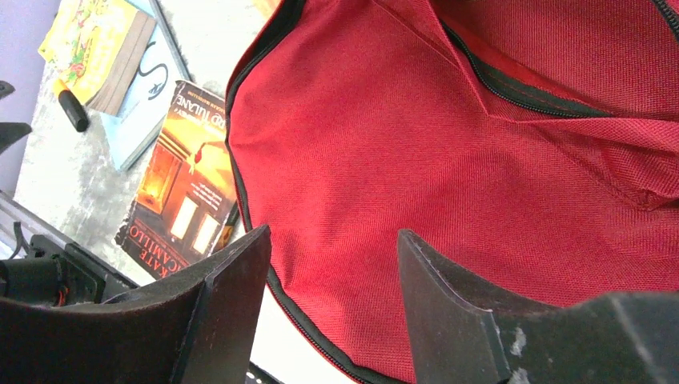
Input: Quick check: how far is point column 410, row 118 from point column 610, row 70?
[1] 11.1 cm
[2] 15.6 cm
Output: [1] 11.1 cm
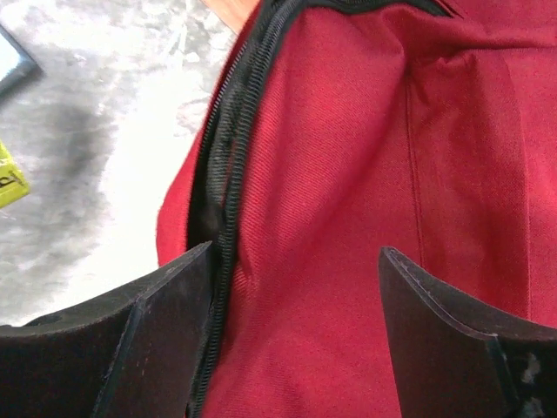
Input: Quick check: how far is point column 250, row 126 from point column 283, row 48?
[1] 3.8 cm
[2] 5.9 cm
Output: [1] 3.8 cm
